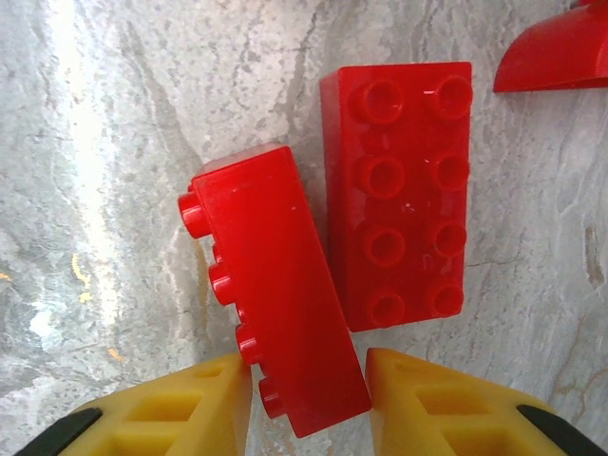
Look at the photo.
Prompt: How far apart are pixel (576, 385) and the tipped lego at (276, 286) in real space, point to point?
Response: 137 millimeters

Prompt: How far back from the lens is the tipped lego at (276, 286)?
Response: 75 millimeters

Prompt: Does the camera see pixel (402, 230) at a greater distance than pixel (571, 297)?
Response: No

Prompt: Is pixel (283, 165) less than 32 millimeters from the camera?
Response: No

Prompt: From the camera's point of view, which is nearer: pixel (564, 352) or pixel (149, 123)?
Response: Pixel (149, 123)

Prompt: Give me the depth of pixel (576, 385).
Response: 141 millimeters

